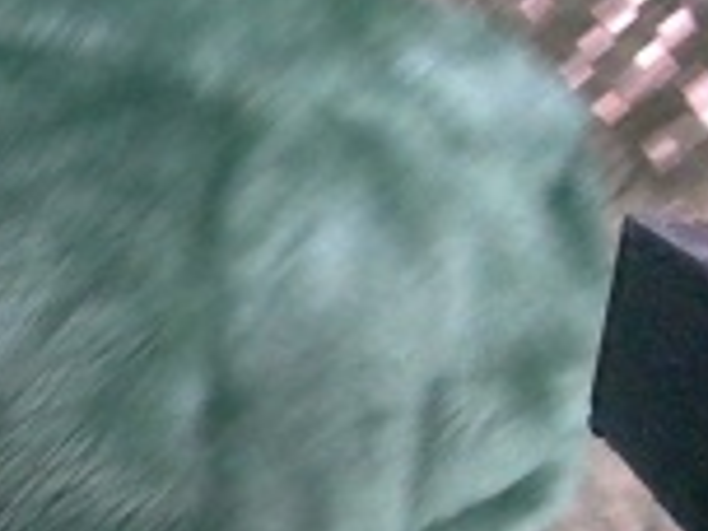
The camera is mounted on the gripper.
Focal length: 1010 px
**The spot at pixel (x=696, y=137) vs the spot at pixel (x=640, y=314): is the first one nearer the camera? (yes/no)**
no

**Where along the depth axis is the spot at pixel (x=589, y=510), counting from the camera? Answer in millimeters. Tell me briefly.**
It's roughly 209 mm from the lens.

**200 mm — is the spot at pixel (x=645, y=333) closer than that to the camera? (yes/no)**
yes

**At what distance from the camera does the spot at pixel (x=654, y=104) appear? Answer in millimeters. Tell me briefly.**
The depth is 202 mm.

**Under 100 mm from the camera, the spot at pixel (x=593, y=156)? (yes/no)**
no

